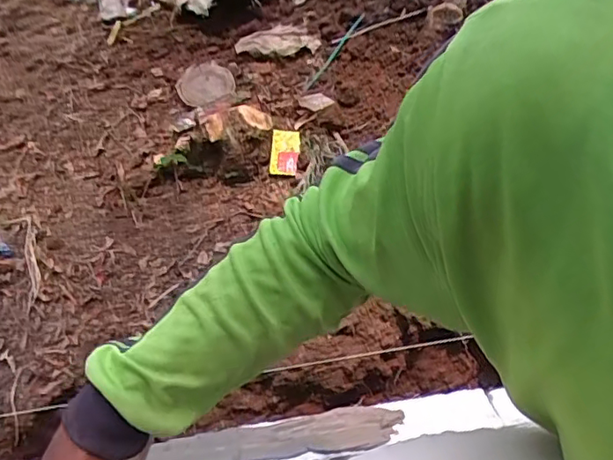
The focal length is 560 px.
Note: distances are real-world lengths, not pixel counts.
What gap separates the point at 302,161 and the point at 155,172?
27.3cm

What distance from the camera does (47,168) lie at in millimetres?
1139

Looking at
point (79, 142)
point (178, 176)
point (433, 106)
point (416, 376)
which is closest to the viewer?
point (433, 106)

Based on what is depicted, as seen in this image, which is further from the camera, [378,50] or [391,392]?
[378,50]

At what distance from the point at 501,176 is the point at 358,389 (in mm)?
736

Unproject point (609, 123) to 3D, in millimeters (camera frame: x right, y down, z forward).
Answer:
(99, -35, 184)

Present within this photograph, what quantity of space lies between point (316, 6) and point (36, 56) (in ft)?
2.38

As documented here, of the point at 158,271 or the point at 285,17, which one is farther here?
the point at 285,17

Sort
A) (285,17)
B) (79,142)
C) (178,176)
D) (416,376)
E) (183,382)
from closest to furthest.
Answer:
(183,382), (416,376), (178,176), (79,142), (285,17)

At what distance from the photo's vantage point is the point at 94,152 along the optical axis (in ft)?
3.79

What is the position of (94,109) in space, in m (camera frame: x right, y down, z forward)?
(-0.462, -0.262, 1.224)

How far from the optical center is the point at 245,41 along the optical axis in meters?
1.28

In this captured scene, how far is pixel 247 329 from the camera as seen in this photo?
420mm

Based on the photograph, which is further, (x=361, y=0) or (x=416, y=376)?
(x=361, y=0)

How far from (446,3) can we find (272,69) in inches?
17.08

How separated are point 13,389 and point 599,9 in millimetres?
924

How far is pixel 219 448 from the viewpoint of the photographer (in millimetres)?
821

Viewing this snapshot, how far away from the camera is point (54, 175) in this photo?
1.12 metres

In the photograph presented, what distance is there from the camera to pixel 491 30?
225mm

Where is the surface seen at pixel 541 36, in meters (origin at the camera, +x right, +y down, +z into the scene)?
(0.085, -0.070, 0.203)

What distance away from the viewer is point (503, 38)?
0.708 feet

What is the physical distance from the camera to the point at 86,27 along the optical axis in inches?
60.66

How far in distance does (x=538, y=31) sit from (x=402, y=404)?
71.9 cm
